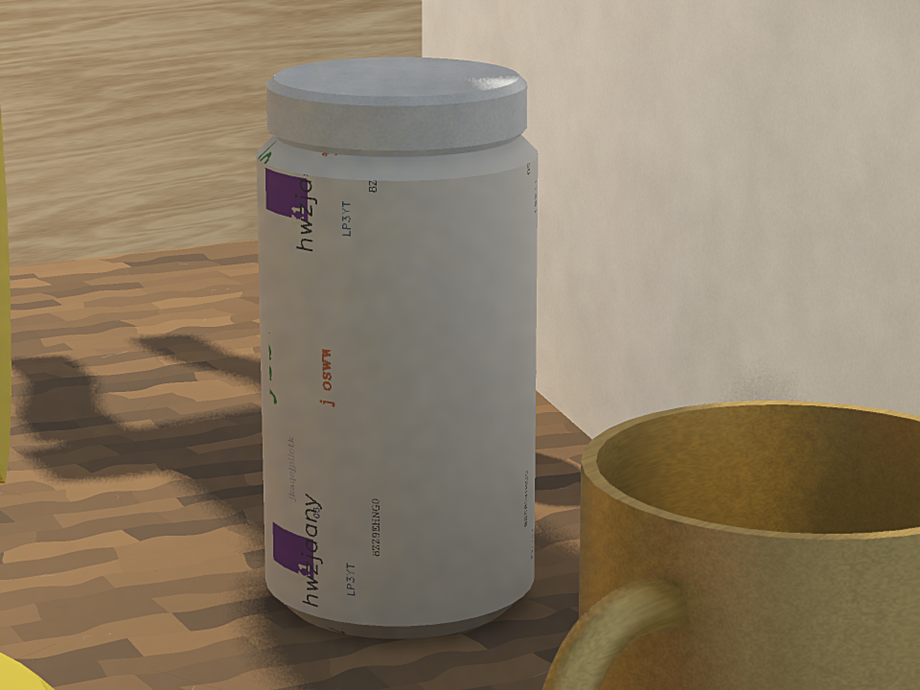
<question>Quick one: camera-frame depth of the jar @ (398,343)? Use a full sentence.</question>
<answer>The jar @ (398,343) is at a depth of 60.5cm.</answer>
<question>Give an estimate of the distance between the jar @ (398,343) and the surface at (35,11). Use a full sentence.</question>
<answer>The jar @ (398,343) and the surface at (35,11) sit about 382.5cm from each other.</answer>
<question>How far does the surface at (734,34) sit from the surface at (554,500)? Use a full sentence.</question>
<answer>Taking depth into account, the surface at (554,500) and the surface at (734,34) are 16.1cm apart.</answer>
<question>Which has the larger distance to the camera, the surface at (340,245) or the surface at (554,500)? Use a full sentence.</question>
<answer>Of the surface at (340,245) and the surface at (554,500), the camera is farther from the surface at (554,500).</answer>
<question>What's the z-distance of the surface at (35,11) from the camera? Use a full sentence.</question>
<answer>In camera coordinates, the surface at (35,11) has a depth of 431.1cm.</answer>
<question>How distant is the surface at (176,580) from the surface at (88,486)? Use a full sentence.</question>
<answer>The surface at (88,486) and the surface at (176,580) sit about 8.8cm from each other.</answer>
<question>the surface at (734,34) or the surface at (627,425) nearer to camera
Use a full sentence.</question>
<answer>In the depth comparison of the surface at (734,34) and the surface at (627,425), the closer one is the surface at (627,425).</answer>
